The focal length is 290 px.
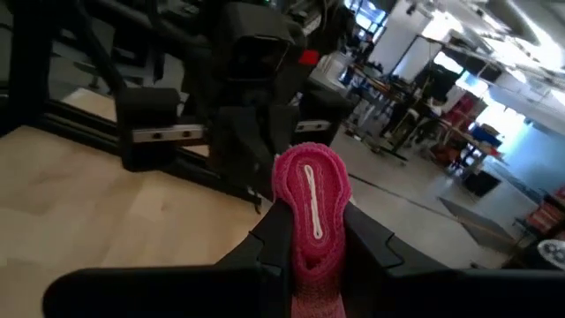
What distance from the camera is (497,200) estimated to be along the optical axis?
4.51 metres

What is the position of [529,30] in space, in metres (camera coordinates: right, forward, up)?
(3.662, 4.255, 1.945)

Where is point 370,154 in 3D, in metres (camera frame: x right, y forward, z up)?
(1.259, 4.238, 0.089)

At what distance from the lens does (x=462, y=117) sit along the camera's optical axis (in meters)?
4.92

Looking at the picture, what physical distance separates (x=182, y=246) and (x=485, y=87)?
5.91 metres

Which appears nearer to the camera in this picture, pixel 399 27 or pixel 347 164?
pixel 347 164

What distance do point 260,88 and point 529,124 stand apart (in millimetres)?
5922

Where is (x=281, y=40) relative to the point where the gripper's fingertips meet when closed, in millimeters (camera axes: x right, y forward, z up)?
(-13, 96, 105)

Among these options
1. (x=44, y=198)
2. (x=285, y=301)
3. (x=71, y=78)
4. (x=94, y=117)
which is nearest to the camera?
(x=285, y=301)

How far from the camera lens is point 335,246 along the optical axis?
0.278 ft

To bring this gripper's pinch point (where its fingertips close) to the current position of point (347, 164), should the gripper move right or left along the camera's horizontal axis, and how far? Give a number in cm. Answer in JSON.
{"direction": "right", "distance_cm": 73.6}

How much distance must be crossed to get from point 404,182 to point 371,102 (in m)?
1.50

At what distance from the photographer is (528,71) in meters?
4.64

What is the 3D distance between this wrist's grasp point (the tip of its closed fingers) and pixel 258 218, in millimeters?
475

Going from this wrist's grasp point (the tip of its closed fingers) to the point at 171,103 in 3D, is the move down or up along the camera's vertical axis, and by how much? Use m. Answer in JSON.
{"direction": "up", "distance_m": 0.056}

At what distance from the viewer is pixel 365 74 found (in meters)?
4.83

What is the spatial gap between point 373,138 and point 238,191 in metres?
4.44

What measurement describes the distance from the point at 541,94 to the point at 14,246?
6.32 m

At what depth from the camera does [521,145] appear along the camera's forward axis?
4608 mm

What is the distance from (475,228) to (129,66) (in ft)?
14.49

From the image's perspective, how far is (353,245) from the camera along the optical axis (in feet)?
0.25

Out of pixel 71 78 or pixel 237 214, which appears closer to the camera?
pixel 237 214

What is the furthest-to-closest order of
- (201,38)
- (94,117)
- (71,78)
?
(71,78) → (94,117) → (201,38)

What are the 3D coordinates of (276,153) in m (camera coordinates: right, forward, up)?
(-0.006, 0.205, 0.005)

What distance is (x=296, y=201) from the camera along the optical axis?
0.09m

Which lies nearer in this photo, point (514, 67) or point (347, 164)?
point (347, 164)

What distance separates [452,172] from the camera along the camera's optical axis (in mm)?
5100
